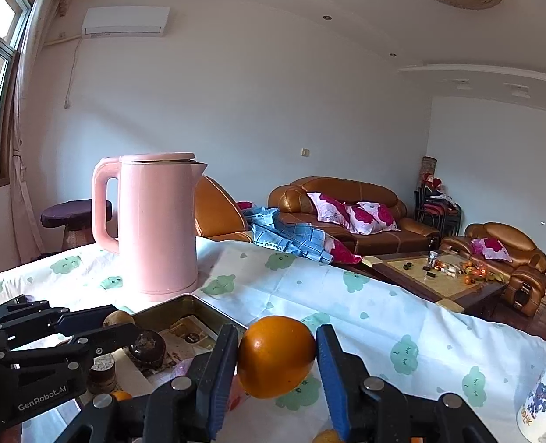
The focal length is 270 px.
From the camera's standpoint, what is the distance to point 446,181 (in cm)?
372.3

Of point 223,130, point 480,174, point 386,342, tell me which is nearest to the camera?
point 386,342

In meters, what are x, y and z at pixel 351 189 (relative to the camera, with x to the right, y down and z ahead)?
(0.916, -0.391, 3.081)

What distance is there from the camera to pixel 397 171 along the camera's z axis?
12.308 ft

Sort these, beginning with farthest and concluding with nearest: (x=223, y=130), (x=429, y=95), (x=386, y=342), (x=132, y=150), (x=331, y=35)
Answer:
(x=429, y=95) → (x=331, y=35) → (x=223, y=130) → (x=132, y=150) → (x=386, y=342)

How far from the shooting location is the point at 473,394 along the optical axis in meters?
0.224

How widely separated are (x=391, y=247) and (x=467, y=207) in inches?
81.37

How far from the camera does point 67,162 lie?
1.827 m

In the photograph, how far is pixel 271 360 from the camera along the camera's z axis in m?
0.099

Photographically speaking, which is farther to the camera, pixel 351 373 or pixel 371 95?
pixel 371 95

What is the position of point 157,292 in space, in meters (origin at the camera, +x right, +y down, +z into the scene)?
(-0.182, 0.107, 0.384)

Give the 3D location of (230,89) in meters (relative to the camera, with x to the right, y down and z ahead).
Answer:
(-0.412, -1.329, 2.423)

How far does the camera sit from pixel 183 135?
2.330 meters

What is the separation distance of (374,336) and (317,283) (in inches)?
4.91

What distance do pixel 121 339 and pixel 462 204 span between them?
14.845ft

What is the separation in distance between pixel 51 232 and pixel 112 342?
7.925ft

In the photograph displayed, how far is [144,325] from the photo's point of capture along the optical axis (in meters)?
0.284

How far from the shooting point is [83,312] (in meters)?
0.161

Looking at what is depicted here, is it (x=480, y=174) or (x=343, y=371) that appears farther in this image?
(x=480, y=174)

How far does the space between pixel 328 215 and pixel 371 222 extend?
0.554 meters

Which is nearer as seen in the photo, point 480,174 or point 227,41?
point 227,41

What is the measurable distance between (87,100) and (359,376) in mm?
2662

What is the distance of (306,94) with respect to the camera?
281.3cm
